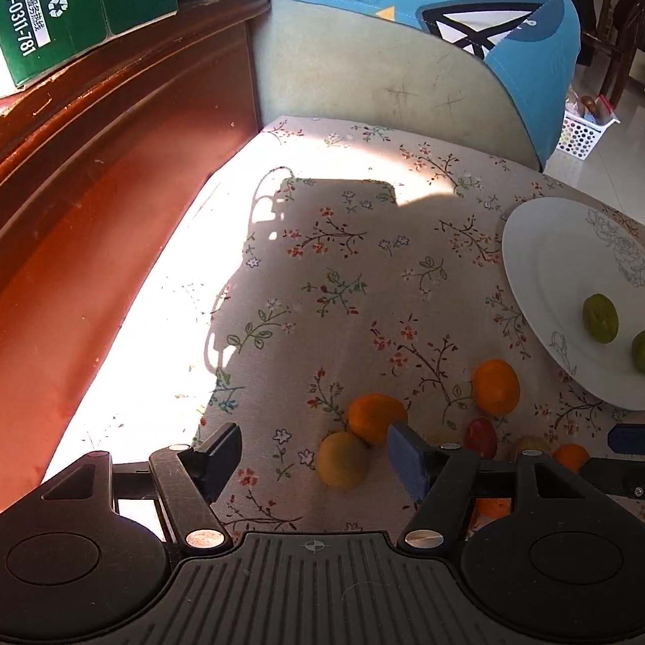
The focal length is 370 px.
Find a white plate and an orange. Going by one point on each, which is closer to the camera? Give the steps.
White plate: at (550, 264), depth ≈ 25.5 cm
Orange: at (374, 416), depth ≈ 18.4 cm
Comparison: 18.4 < 25.5
Closer: orange
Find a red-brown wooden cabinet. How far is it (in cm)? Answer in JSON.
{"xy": [64, 255], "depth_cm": 17.9}
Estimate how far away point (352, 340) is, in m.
0.234
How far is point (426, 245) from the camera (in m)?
0.267
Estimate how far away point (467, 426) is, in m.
0.206
